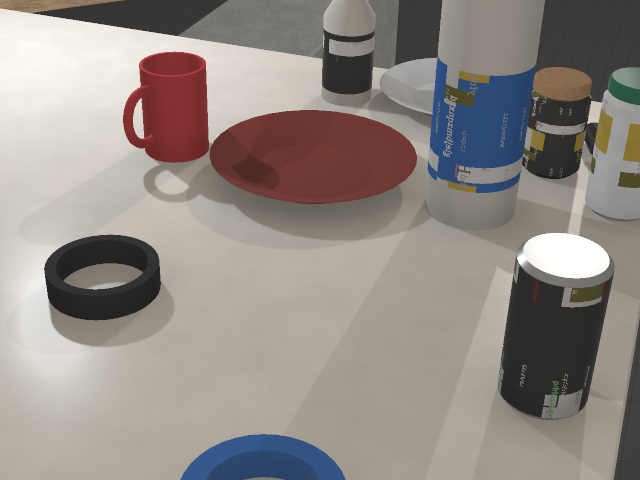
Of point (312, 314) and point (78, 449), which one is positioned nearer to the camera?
point (78, 449)

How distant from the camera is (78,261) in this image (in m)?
0.88

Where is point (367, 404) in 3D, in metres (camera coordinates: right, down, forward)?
(0.035, 0.120, 0.745)

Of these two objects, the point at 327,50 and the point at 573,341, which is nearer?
the point at 573,341

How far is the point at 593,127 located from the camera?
1109 mm

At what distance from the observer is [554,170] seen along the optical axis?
104.2cm

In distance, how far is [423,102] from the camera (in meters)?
1.20

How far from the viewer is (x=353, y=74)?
1178mm

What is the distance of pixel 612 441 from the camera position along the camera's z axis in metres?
0.72

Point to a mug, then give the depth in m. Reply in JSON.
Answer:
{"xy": [171, 107], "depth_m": 1.032}

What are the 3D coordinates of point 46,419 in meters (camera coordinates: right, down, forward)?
(-0.193, 0.127, 0.722)

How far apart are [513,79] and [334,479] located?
16.12 inches

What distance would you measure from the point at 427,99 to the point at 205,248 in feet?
1.34

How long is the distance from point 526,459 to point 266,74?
709mm

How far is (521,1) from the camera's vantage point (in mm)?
850

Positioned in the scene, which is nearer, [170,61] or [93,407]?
[93,407]

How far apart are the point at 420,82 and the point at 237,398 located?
0.62 m

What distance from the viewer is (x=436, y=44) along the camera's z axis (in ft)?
11.41
